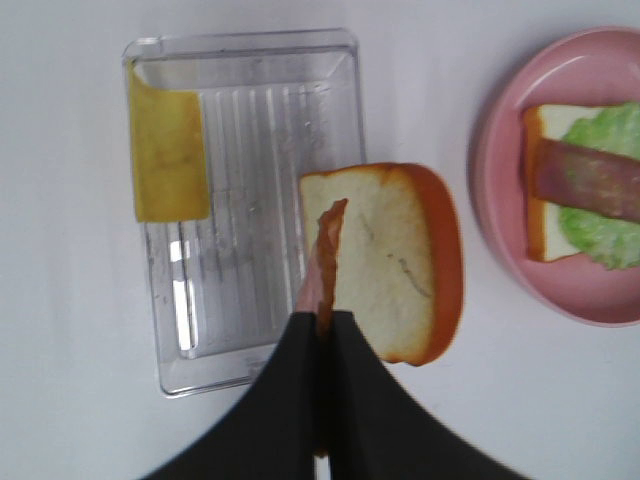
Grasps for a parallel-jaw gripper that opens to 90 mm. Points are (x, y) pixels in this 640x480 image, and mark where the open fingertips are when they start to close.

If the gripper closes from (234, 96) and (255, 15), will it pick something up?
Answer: Yes

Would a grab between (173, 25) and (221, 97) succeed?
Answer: Yes

